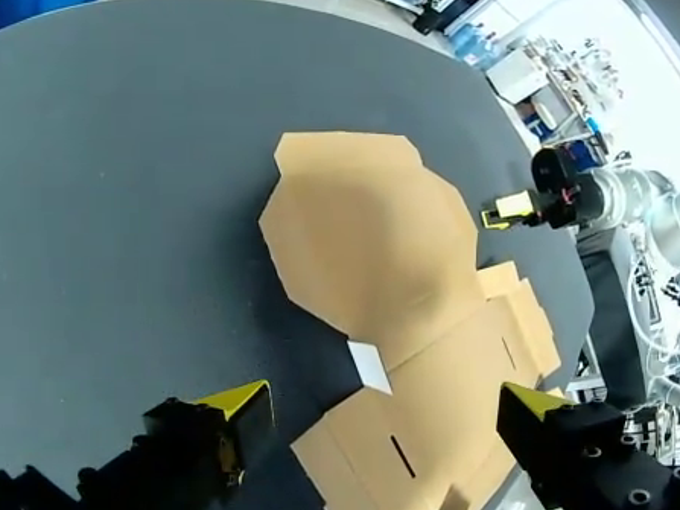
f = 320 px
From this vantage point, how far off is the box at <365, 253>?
From the lens, the box at <365, 253> is about 10.5 inches away.
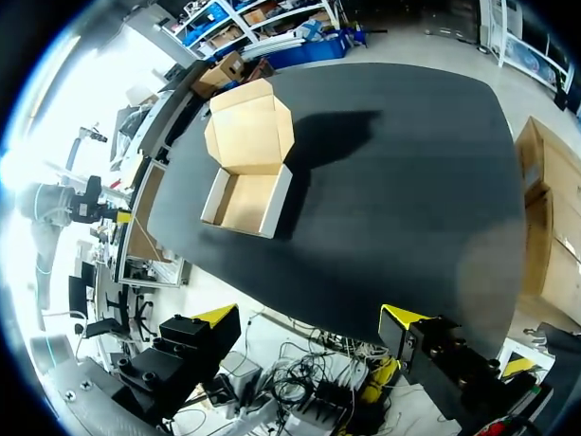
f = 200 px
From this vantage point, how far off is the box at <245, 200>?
From the lens, the box at <245, 200> is about 18.1 inches away.
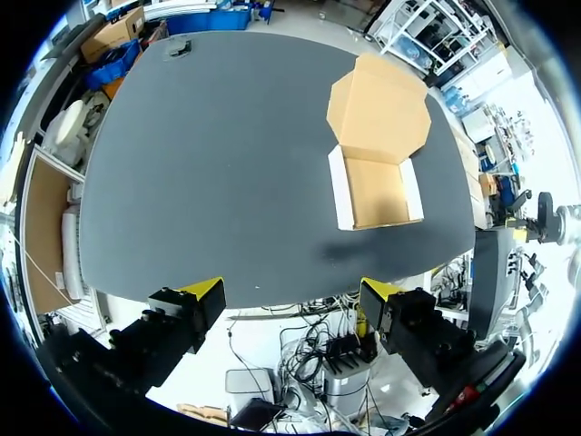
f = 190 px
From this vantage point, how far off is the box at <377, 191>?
From the lens, the box at <377, 191> is about 14.1 inches away.
